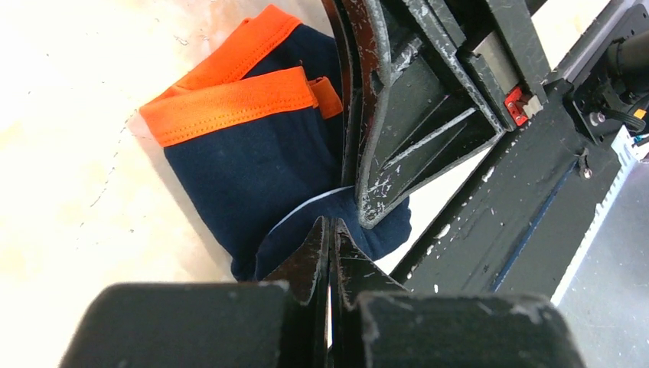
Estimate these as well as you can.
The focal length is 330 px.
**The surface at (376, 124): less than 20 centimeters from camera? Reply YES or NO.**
YES.

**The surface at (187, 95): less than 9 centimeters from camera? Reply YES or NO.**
NO.

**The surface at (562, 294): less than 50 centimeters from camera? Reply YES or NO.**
YES.

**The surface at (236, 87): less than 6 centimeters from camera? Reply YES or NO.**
NO.

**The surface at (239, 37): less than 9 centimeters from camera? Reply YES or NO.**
NO.

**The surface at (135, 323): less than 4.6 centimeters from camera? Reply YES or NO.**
YES.

